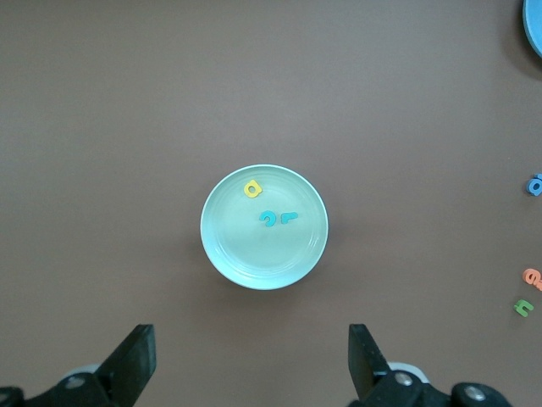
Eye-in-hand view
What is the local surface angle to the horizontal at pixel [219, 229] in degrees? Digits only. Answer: 26
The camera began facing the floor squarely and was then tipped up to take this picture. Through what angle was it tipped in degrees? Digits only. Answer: 7
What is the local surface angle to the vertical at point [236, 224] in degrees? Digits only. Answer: 89
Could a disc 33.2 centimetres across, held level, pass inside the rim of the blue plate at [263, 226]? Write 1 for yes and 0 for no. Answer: 0
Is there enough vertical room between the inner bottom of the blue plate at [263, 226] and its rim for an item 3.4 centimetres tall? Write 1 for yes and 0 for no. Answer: 0
